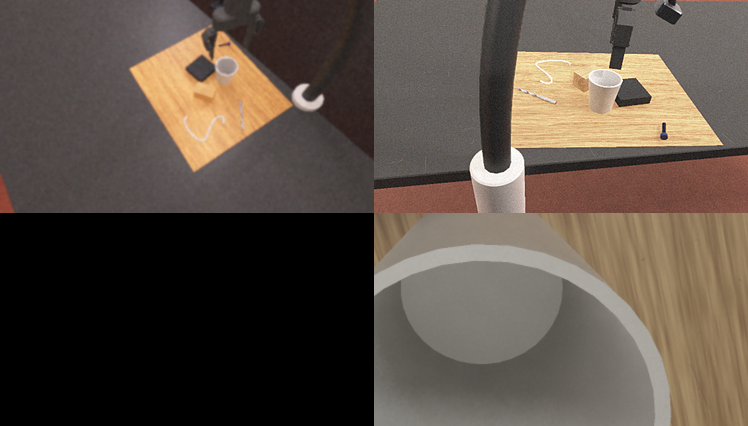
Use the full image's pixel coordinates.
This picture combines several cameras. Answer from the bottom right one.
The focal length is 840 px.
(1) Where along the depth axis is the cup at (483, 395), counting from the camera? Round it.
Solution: approximately 22cm
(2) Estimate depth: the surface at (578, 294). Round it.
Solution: approximately 21cm
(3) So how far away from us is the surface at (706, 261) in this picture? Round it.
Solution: approximately 24cm
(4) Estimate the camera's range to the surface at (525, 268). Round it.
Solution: approximately 23cm
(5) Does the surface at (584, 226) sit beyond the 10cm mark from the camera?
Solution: yes
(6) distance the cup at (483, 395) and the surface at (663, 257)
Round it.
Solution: approximately 6cm
